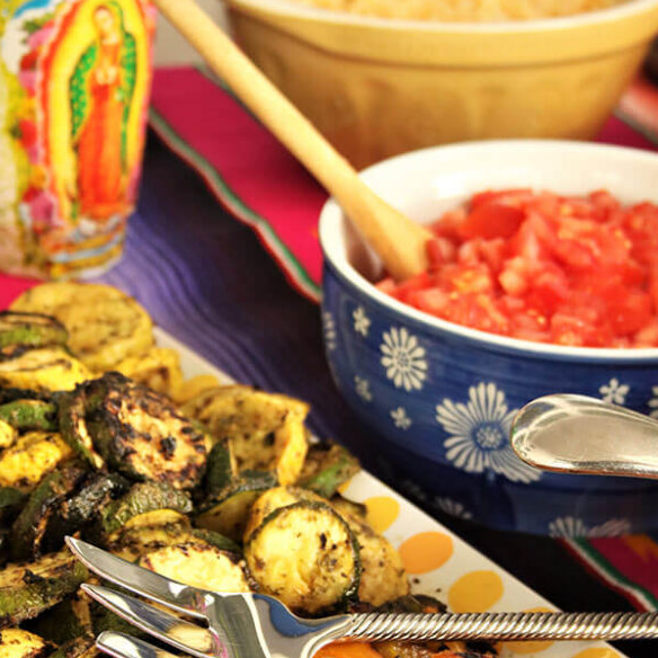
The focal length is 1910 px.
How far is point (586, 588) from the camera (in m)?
0.642
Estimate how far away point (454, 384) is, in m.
0.624
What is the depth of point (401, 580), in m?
0.594
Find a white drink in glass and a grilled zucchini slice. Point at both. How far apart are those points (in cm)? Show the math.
White drink in glass: pixel (47, 73), depth ≈ 73.0 cm
Grilled zucchini slice: pixel (92, 320), depth ≈ 68.1 cm
Gap in the image plane ≈ 9.9 cm
Depth gap = 73.0 - 68.1 = 4.9 cm
Straight-line distance = √(gap in the image plane² + depth gap²) = √(9.9² + 4.9²) = 11.0 cm
